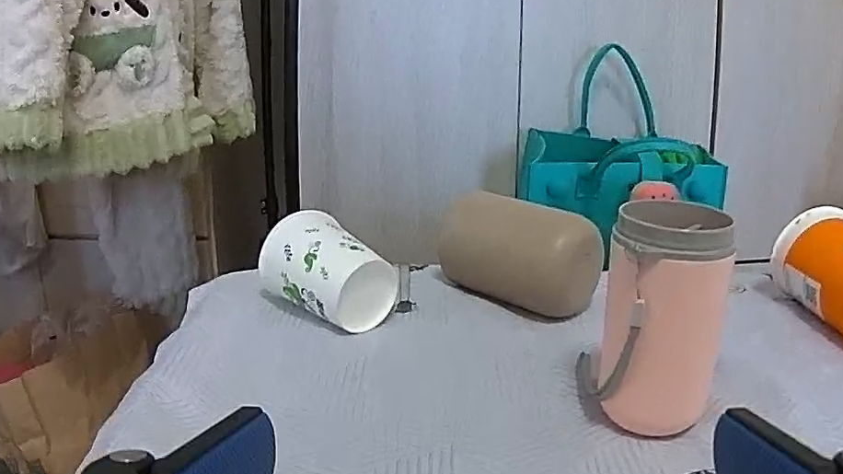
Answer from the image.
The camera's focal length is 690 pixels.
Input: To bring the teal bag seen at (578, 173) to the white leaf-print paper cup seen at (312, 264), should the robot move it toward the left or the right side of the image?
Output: left
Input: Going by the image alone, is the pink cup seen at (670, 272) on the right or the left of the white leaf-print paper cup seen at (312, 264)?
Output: right
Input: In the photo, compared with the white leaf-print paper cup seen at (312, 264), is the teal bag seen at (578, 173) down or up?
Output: up
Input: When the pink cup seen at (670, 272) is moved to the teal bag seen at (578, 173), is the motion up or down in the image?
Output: up
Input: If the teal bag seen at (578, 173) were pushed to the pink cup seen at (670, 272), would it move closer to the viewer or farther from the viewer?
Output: closer
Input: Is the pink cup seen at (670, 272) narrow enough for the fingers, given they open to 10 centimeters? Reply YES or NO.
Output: YES
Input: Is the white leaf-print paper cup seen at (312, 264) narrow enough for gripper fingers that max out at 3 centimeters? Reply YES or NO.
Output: NO
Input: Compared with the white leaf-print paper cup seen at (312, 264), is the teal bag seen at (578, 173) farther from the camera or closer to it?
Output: farther
